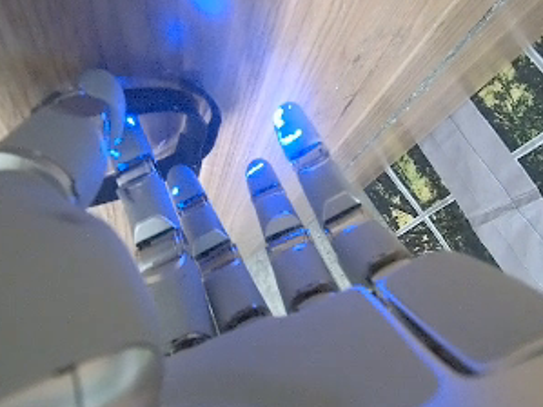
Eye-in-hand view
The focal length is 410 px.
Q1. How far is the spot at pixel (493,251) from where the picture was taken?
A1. 0.77 meters

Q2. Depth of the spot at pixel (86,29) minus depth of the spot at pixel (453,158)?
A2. -0.68 meters

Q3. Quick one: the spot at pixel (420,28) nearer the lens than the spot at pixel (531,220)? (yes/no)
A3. Yes

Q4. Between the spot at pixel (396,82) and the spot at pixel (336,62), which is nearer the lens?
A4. The spot at pixel (336,62)

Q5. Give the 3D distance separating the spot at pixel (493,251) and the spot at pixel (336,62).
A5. 0.72 meters

